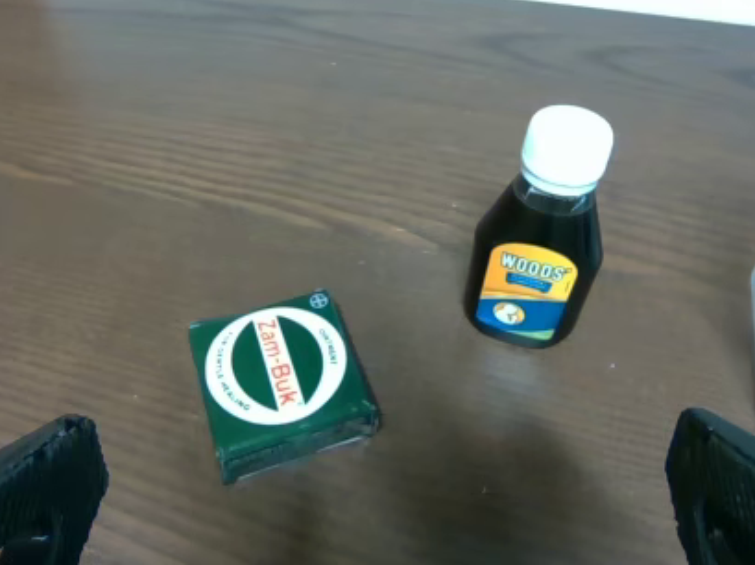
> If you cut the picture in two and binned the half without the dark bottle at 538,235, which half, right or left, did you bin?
Left.
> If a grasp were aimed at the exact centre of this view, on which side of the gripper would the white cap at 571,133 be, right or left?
Right.
